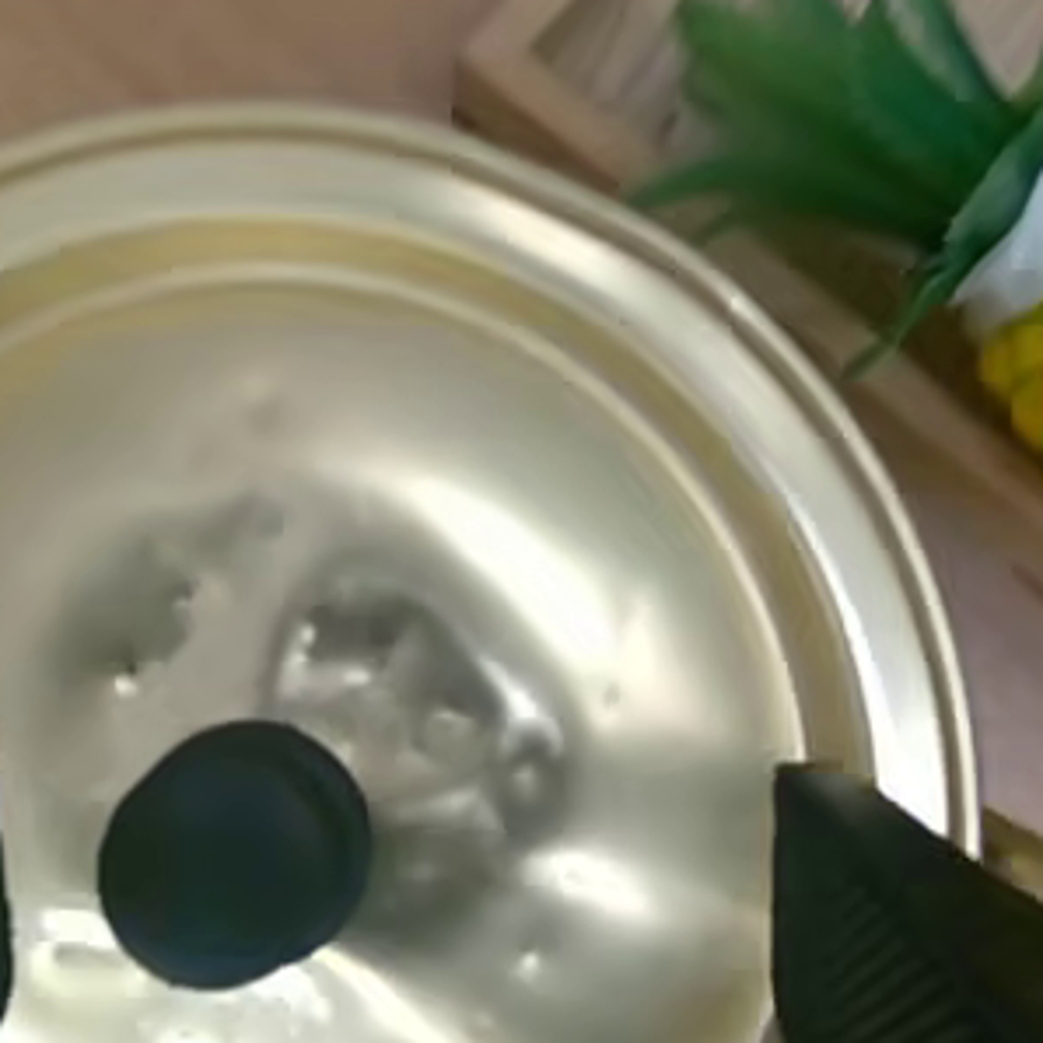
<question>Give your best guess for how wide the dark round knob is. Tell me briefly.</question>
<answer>About 1.1 in, judging by the image.</answer>
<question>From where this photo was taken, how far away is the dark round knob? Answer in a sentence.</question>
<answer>Its depth is about 5.2 in.</answer>
